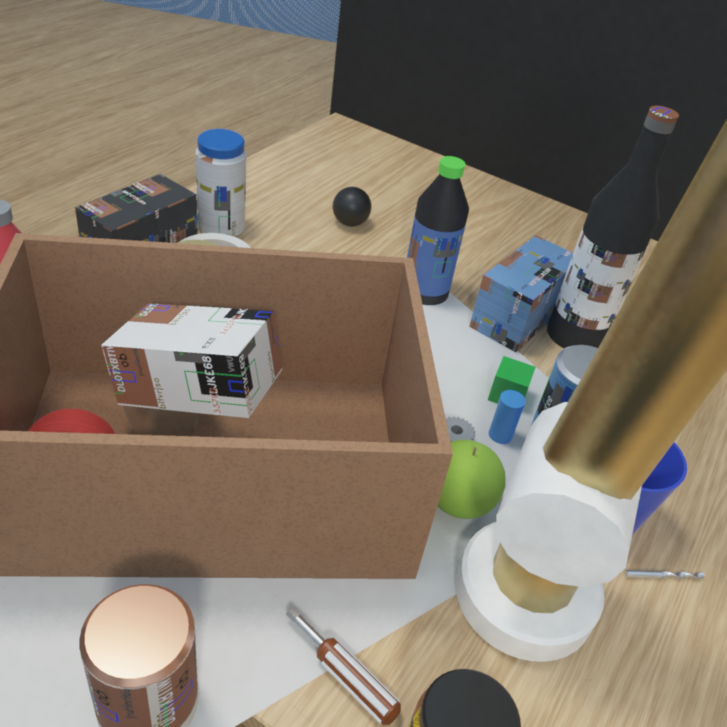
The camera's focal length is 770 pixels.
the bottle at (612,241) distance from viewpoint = 85.8 cm
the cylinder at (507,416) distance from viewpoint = 80.2 cm
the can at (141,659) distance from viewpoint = 49.4 cm
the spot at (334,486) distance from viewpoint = 59.4 cm
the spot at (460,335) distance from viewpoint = 96.1 cm
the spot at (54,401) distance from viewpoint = 79.3 cm
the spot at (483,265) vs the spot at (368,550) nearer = the spot at (368,550)
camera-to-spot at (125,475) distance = 56.9 cm
